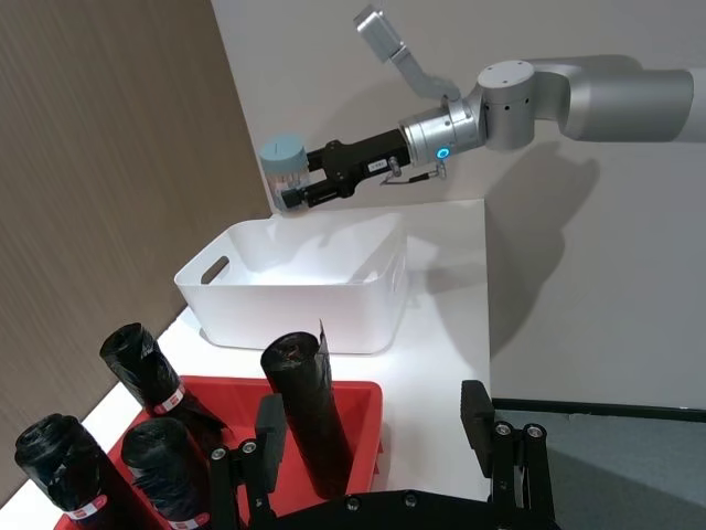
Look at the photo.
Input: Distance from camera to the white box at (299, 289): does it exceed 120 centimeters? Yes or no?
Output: no
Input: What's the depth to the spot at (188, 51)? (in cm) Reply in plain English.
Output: Measured from the camera, the spot at (188, 51) is 77.8 centimeters away.
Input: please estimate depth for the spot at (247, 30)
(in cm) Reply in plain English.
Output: Seen from the camera, the spot at (247, 30) lies at a depth of 87.6 centimeters.
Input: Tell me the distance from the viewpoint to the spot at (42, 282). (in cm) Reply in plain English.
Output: The estimated depth of the spot at (42, 282) from the camera is 50.4 centimeters.
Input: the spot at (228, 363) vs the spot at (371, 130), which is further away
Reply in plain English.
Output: Comparing the spot at (371, 130) and the spot at (228, 363), the more distant object is the spot at (371, 130).
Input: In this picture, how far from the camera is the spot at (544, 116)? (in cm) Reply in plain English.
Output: From where the picture was taken, the spot at (544, 116) is about 48.7 centimeters away.
